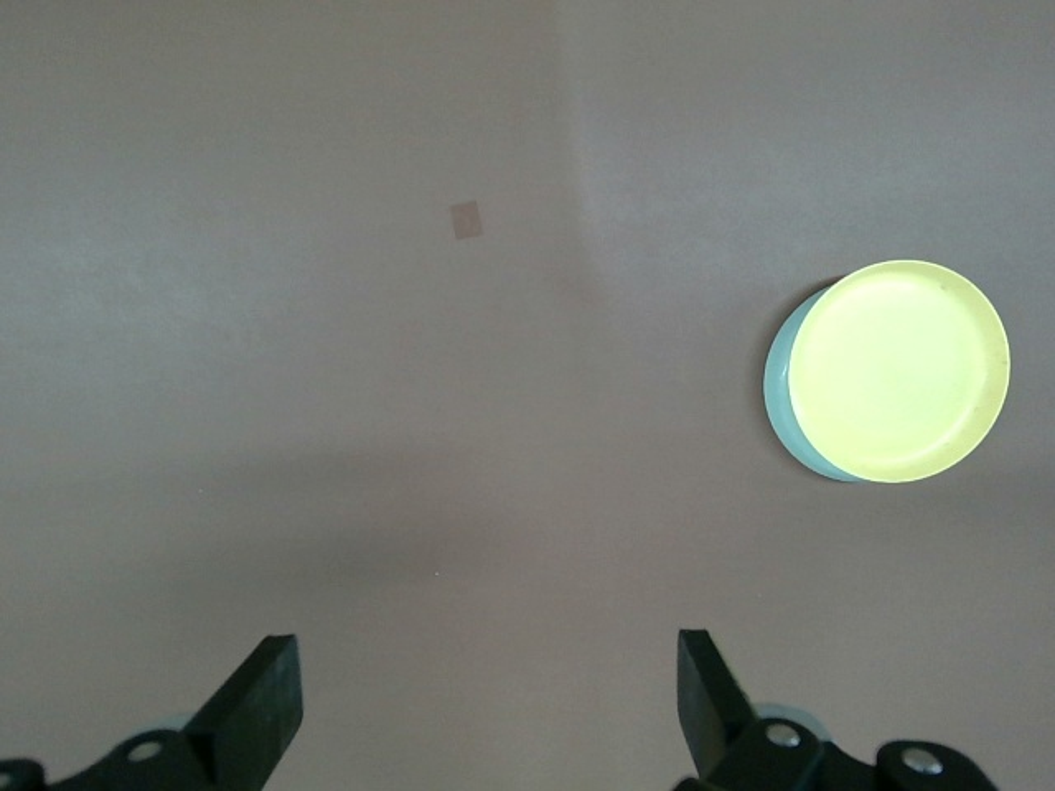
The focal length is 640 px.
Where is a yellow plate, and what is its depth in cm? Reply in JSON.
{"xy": [899, 369], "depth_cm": 53.8}
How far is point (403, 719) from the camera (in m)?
0.602
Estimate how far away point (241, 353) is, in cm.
56.4
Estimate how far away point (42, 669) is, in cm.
60.0
